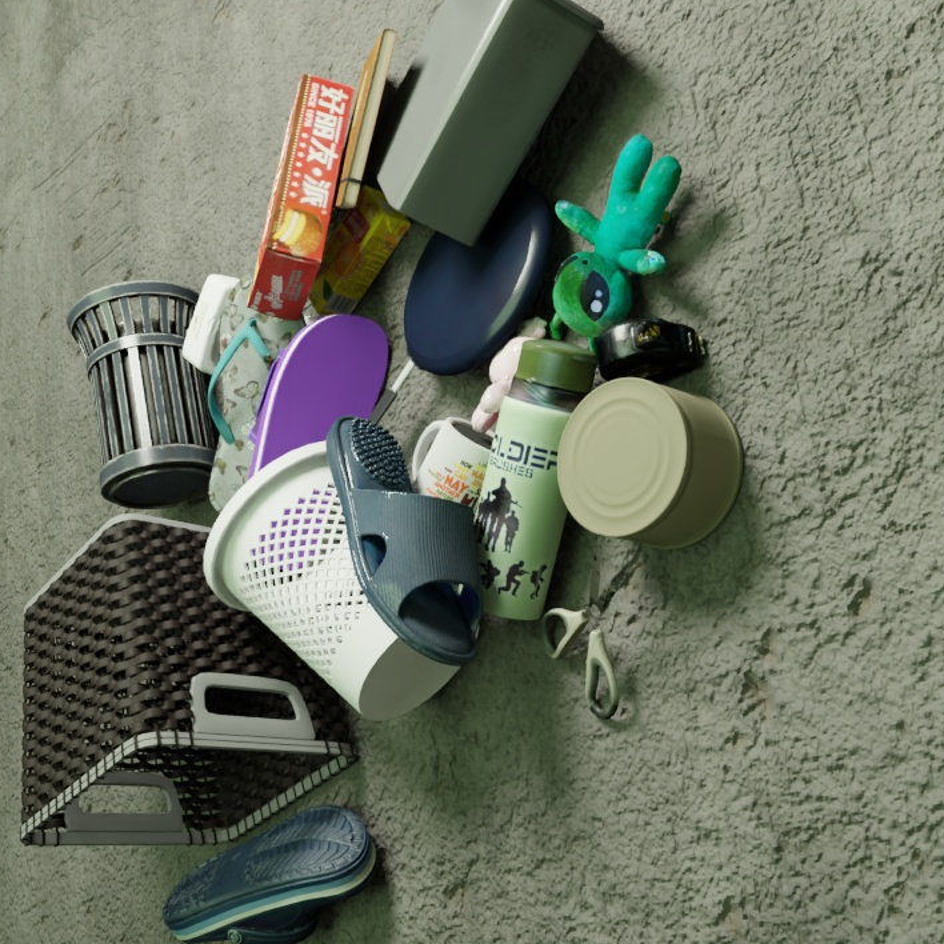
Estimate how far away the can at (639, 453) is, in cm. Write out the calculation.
Edge pixels: (556, 465), (744, 465)
Physical span across the line of sight ≈ 14.7 cm
Apparent span = 744 - 556 = 188 px
Focal length ≈ 1220 px
Depth = focal length × physical span / apparent span = 1220 × 14.7 / 188 = 95.4 cm
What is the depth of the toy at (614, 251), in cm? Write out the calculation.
Edge pixels: (630, 138), (596, 338)
Physical span across the line of sight ≈ 16.9 cm
Apparent span = √((630 - 596)² + (338 - 138)²) = 203 px
Depth = focal length × physical span / apparent span = 1220 × 16.9 / 203 = 101.6 cm
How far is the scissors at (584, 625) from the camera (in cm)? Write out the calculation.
Edge pixels: (595, 557), (628, 717)
Physical span across the line of sight ≈ 13.0 cm
Apparent span = √((628 - 595)² + (717 - 557)²) = 163 px
Depth = focal length × physical span / apparent span = 1220 × 13.0 / 163 = 97.3 cm
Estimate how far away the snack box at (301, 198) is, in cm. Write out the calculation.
Edge pixels: (328, 79), (275, 316)
Physical span across the line of sight ≈ 25.3 cm
Apparent span = √((328 - 275)² + (316 - 79)²) = 243 px
Depth = focal length × physical span / apparent span = 1220 × 25.3 / 243 = 127.0 cm
